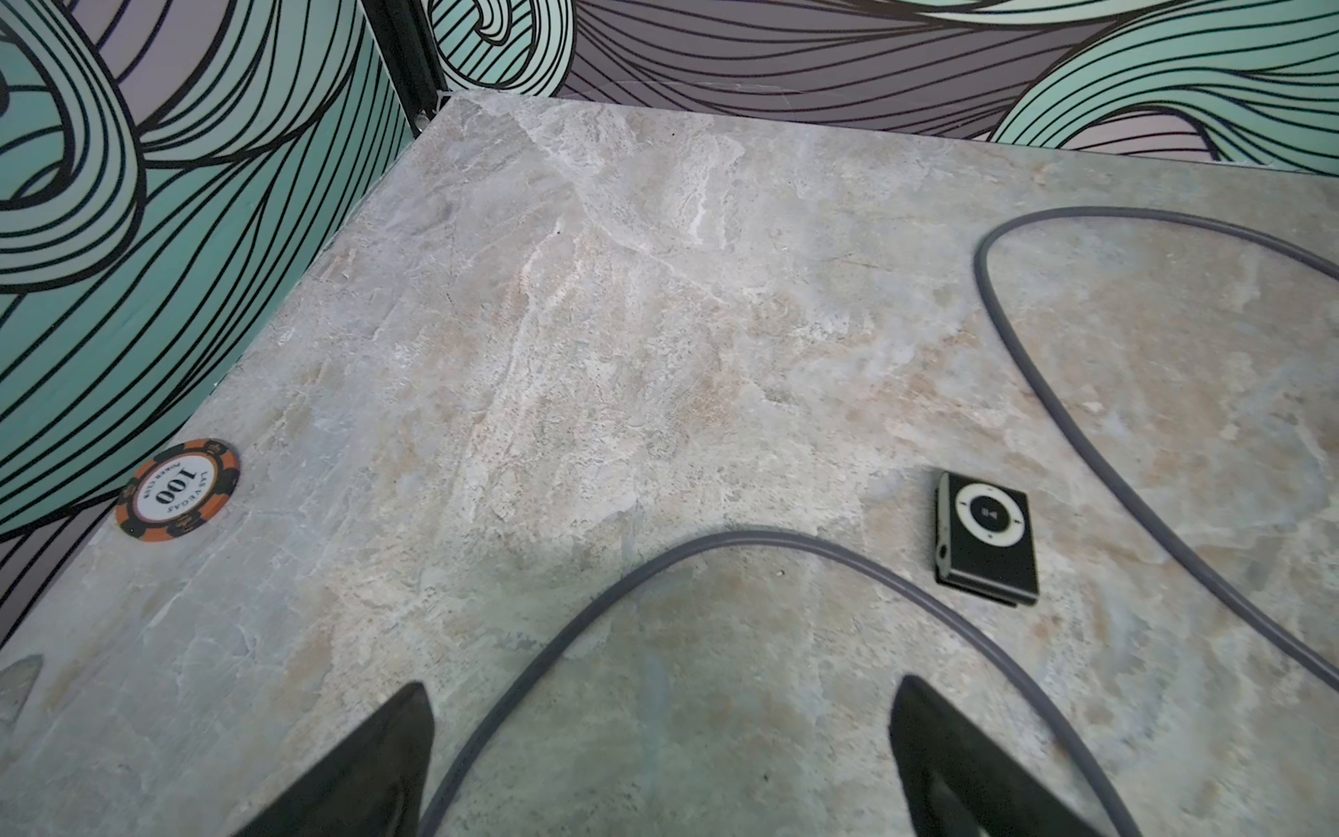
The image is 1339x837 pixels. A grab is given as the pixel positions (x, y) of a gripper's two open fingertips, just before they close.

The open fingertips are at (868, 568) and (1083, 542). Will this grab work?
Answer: Yes

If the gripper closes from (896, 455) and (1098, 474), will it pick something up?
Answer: No

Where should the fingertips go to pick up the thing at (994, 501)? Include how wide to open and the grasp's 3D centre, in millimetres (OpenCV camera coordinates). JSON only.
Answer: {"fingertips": [[900, 520], [1050, 564]], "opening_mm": 52, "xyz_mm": [117, 40, 175]}

